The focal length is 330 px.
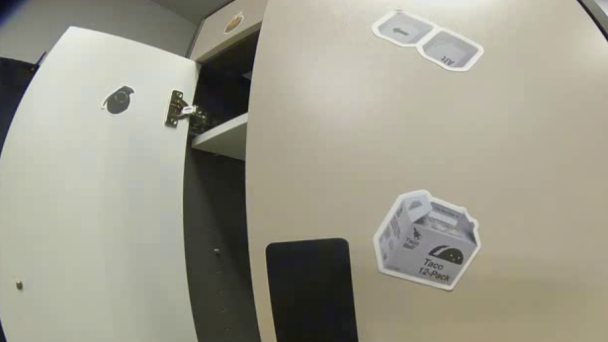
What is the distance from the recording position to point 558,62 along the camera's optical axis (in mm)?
144

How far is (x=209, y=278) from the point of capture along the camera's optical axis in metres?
0.395

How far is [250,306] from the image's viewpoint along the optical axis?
43.5 centimetres

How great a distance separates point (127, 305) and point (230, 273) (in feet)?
0.578

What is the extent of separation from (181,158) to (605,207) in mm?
442

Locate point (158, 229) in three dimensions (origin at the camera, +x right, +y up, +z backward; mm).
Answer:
(-182, -68, -353)

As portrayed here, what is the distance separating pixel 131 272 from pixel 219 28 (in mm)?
403

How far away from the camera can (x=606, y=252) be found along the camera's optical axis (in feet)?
0.339

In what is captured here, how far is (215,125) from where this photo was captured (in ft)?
1.555

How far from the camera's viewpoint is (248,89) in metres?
0.559

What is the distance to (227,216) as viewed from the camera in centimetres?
45.9

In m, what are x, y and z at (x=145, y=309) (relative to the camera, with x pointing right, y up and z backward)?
(-0.195, -0.161, -0.301)

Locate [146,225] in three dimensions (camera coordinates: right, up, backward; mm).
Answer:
(-192, -60, -341)

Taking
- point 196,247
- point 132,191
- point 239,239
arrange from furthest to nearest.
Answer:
1. point 239,239
2. point 196,247
3. point 132,191

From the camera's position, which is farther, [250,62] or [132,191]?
[250,62]

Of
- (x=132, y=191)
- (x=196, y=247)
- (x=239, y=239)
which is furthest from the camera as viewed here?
(x=239, y=239)

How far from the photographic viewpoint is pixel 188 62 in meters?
0.445

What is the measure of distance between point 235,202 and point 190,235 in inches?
4.22

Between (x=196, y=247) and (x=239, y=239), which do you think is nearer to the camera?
(x=196, y=247)

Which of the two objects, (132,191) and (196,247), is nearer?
(132,191)

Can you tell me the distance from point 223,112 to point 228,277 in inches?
11.25

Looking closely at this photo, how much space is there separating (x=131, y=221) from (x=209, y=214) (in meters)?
0.126

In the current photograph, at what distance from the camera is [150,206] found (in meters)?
0.353
